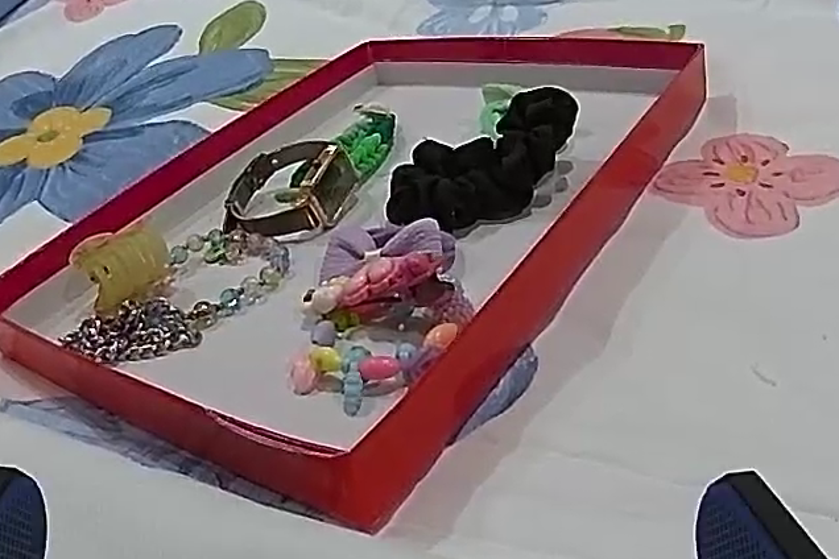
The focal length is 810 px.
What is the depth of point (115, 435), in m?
0.25
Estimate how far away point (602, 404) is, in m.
0.22
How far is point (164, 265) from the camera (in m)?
0.33
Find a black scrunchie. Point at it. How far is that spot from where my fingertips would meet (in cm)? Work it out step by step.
Where the fingertips would meet: pixel (371, 467), depth ≈ 12.9 cm
Black scrunchie: pixel (476, 179), depth ≈ 32.0 cm
Ahead = object depth - fingertip depth = 32.0 - 12.9 = 19.1 cm
Right of the fingertips ≈ 4.3 cm
Down from the fingertips ≈ -6.2 cm
Total distance = √(ahead² + right² + down²) = √(19.1² + 4.3² + (-6.2)²) = 20.5 cm
